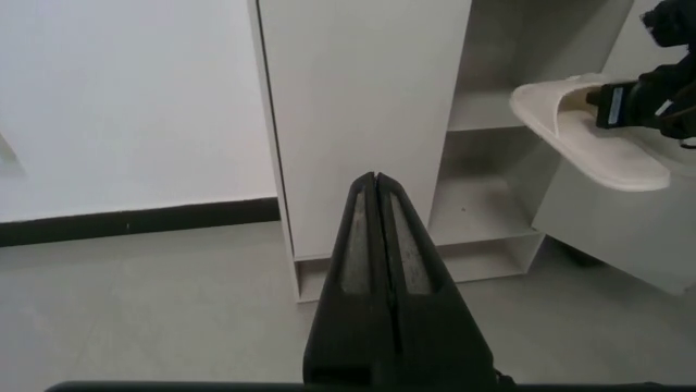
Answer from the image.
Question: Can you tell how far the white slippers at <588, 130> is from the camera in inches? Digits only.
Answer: 15.7

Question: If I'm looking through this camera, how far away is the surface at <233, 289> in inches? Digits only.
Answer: 31.2

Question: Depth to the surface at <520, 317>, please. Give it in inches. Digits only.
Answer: 30.2

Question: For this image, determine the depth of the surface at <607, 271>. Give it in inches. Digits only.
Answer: 33.2

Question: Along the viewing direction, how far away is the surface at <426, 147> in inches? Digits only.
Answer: 22.2

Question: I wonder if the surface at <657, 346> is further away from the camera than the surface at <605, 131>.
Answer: Yes.

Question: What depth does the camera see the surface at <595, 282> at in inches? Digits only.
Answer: 32.7

